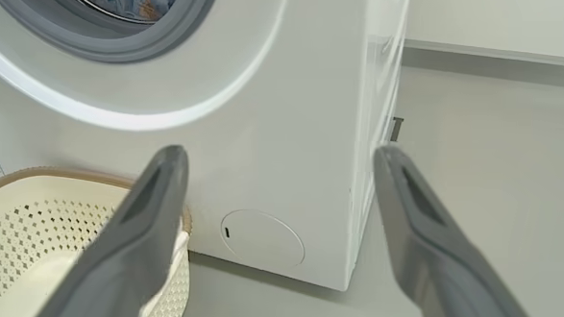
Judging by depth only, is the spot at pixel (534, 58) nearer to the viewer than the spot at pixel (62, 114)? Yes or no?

No.

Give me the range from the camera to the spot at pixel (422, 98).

~107.2 centimeters.

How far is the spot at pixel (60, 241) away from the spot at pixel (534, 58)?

~100.7 centimeters.

